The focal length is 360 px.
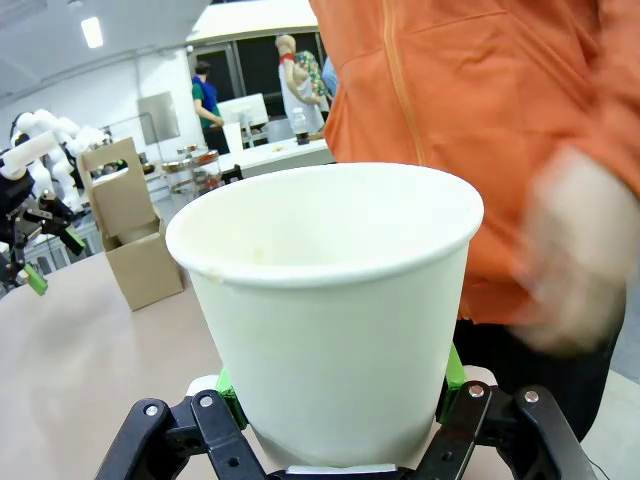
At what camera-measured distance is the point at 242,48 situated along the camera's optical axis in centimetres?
570.2

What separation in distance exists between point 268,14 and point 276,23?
23.3 cm

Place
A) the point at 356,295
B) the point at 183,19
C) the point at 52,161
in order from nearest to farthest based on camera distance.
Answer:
1. the point at 356,295
2. the point at 52,161
3. the point at 183,19

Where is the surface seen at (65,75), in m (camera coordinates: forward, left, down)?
(4.549, 4.294, -2.928)

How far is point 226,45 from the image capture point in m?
5.64

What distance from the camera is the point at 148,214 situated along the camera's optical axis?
0.52 meters

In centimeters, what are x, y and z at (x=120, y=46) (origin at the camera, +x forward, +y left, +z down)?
(435.9, 305.5, -309.9)

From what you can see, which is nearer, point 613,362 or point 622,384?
point 622,384

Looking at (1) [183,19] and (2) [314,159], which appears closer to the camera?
(2) [314,159]

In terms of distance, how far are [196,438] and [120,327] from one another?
0.40 metres

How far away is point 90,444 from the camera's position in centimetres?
23.9

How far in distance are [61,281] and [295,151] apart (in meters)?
1.19

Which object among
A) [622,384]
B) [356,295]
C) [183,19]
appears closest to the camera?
[356,295]

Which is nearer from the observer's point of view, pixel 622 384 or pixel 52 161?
pixel 622 384

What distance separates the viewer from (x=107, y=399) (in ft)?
0.96

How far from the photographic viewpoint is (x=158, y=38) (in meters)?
4.64

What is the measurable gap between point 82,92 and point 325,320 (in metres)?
6.75

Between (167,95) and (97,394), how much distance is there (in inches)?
252.56

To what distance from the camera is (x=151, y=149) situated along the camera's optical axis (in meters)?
5.67

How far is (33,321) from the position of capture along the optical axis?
47.4 cm

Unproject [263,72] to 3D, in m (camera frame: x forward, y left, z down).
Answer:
(5.988, 1.028, -3.185)

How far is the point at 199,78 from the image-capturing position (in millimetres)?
3818

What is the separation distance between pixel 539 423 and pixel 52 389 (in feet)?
1.46
